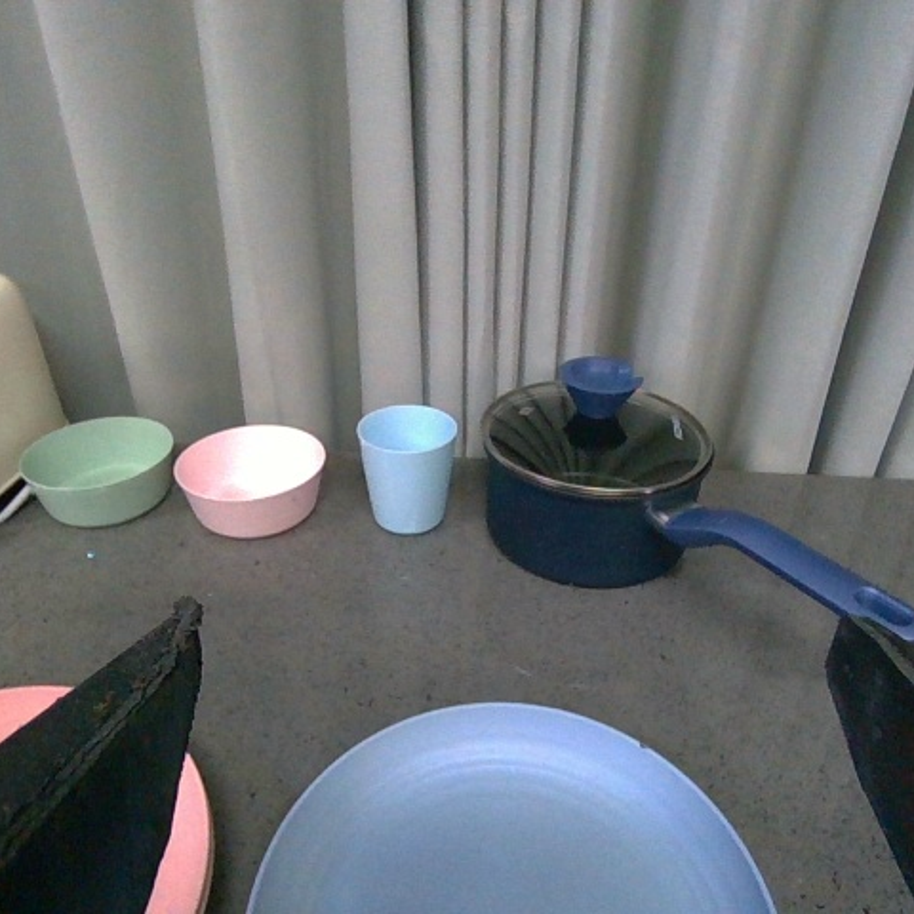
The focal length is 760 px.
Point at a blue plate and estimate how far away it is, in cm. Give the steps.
Pixel: (513, 821)
Opposite edges: (292, 808), (716, 808)
Size in the image = 716 - 292 = 424 px
Physical size ≈ 20.0 cm
Distance from the camera = focal length · physical size / size in the image = 760 · 20.0 / 424 = 35.8 cm
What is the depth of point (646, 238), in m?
0.618
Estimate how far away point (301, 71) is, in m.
0.551
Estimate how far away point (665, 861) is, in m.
0.355
